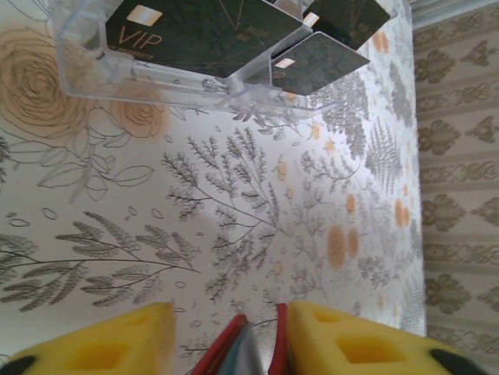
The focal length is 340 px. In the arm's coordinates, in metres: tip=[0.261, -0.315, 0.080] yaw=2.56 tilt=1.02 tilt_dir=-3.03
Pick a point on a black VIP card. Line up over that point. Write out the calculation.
Black VIP card: pixel (207, 29)
Going straight down, the gripper lands at: (106, 293)
Error right in the picture ≈ 0.023 m
Error up in the picture ≈ 0.109 m
Picture right, in the arm's axes = (cos(yaw), sin(yaw)) = (cos(2.56), sin(2.56)) = (-0.836, 0.549)
Picture up, in the arm's axes = (-sin(yaw), cos(yaw)) = (-0.549, -0.836)
Move = error right * picture right + error up * picture up = 0.023 * (-0.836, 0.549) + 0.109 * (-0.549, -0.836) = (-0.079, -0.078) m
Target = tip + move = (0.261, -0.315) + (-0.079, -0.078) = (0.182, -0.393) m
Distance to move = sqrt((-0.079)^2 + (-0.078)^2) = 0.111 m
Lined up before moving (within 0.02 m)? 0.111 >= 0.02, so no
